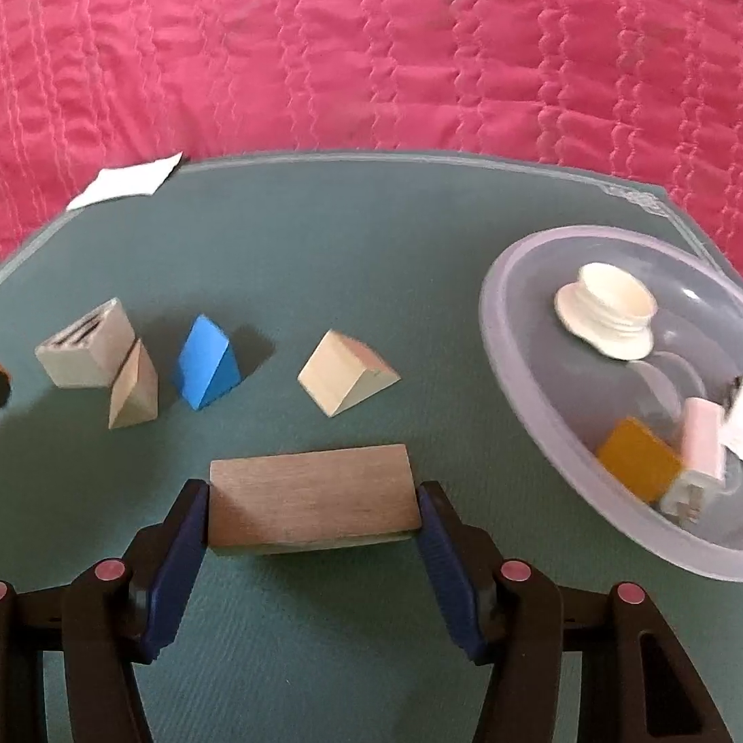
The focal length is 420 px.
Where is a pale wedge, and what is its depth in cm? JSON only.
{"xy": [344, 374], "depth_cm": 17.9}
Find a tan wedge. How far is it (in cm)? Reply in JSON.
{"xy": [136, 387], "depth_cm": 17.9}
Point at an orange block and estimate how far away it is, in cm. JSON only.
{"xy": [640, 459], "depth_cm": 11.3}
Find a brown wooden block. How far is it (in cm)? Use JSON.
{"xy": [310, 493], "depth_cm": 11.7}
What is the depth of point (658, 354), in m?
0.178
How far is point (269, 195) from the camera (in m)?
0.366
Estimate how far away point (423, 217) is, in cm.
30.5
